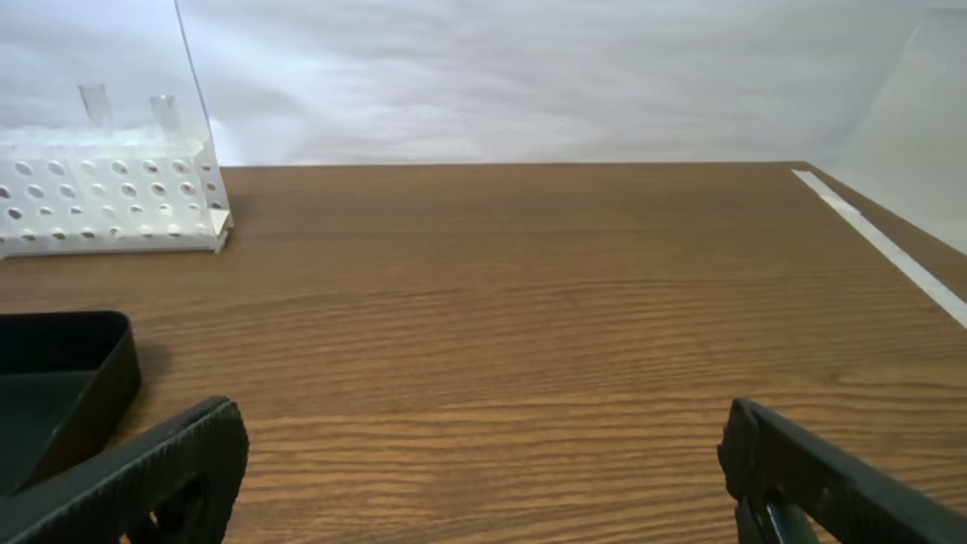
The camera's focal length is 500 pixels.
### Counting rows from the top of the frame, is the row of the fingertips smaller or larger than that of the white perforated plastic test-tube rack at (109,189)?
larger

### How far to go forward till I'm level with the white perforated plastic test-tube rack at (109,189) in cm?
28.0 centimeters

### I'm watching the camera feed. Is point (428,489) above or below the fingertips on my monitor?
below

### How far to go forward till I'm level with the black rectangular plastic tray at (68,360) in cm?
13.9 centimeters

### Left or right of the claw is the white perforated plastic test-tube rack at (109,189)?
left

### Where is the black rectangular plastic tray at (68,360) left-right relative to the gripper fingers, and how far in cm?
26.7 centimeters to the left

